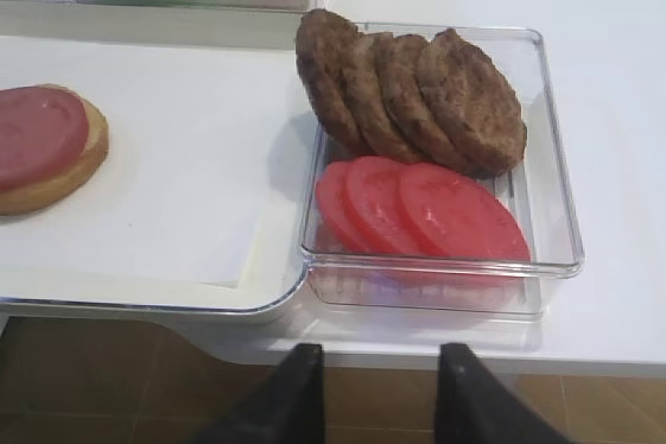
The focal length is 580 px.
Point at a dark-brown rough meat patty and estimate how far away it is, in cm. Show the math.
Location: (473, 103)
Edges: (429, 45), (518, 161)
Apparent size = sqrt((518 - 429)^2 + (161 - 45)^2) = 146 px
True size ≈ 8.5 cm
Distance from the camera = focal length * true size / apparent size = 580 * 8.5 / 146 = 33.8 cm
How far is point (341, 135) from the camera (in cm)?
32.0
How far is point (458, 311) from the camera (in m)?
0.309
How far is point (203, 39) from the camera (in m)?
0.434
